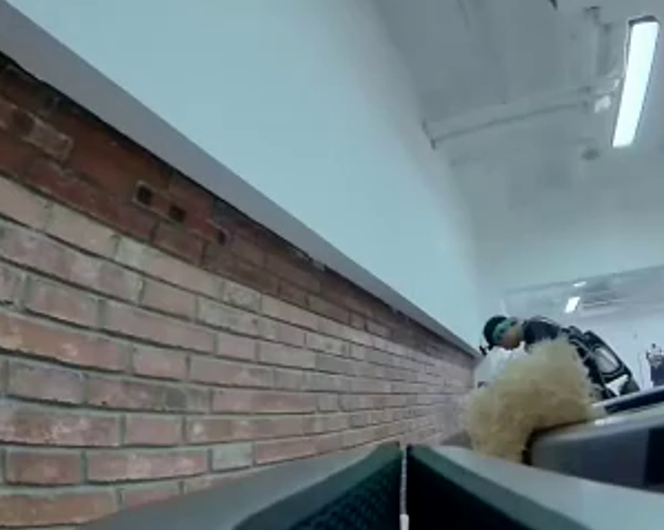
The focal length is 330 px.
Give me the direct distance from the point at <511, 213> to the point at <529, 114>. Answer in cm. Round it. Answer: 164 centimeters
Camera-to-point at <511, 213> range? Answer in cm. Round it. Answer: 332 centimeters
distance camera the point at <336, 63>
Answer in cm. Round it. Answer: 112 centimeters
